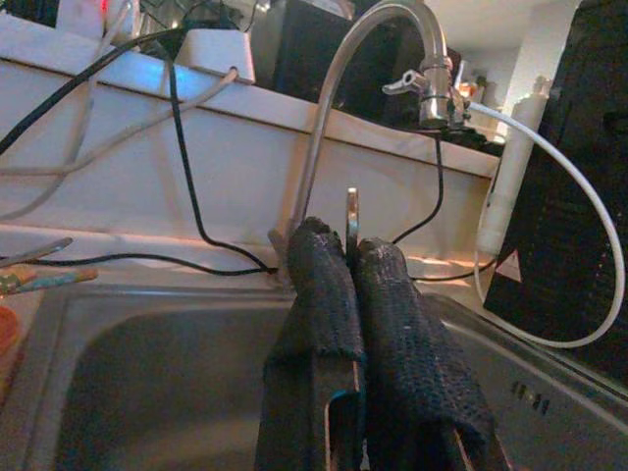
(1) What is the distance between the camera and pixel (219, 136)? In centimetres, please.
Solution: 46.3 cm
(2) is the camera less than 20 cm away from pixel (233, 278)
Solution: no
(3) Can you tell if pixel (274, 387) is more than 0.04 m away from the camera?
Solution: yes
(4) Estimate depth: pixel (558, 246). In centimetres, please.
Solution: 51.0 cm
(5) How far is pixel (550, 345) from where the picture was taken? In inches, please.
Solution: 20.0 in
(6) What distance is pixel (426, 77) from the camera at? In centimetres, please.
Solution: 32.2 cm
